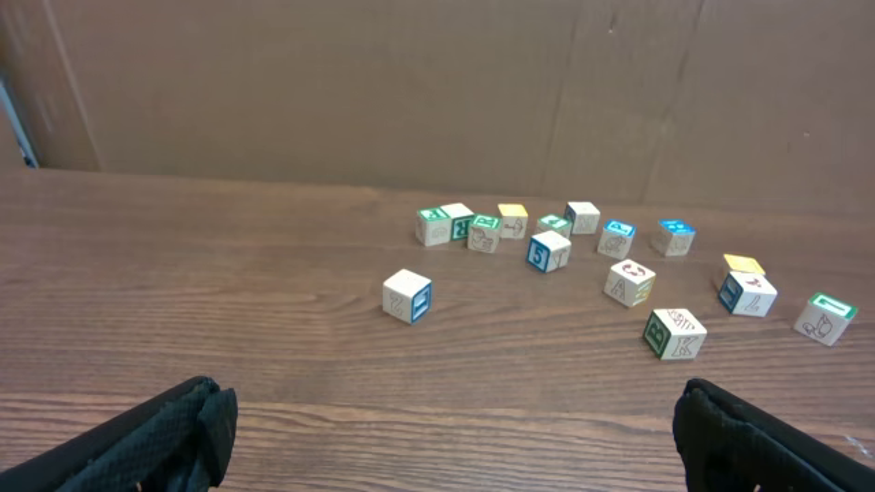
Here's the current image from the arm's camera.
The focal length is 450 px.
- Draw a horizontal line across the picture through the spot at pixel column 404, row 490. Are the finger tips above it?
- Yes.
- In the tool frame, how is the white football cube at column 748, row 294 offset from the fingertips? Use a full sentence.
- The hand-frame displacement from the fingertips to the white football cube at column 748, row 294 is 28.3cm to the right, 14.4cm down and 27.2cm forward.
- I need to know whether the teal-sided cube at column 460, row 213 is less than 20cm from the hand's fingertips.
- No.
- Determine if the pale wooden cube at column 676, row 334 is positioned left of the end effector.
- No.
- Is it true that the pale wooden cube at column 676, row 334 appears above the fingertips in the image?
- Yes.
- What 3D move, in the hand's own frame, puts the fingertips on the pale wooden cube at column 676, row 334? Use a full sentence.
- Using the gripper's own axes, the move from the fingertips to the pale wooden cube at column 676, row 334 is 18.4cm to the right, 13.9cm down and 20.7cm forward.
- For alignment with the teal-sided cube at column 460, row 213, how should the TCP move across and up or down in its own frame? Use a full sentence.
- In gripper coordinates, pointing the fingers straight at the teal-sided cube at column 460, row 213 calls for a shift of 2.3cm to the right and 11.0cm down.
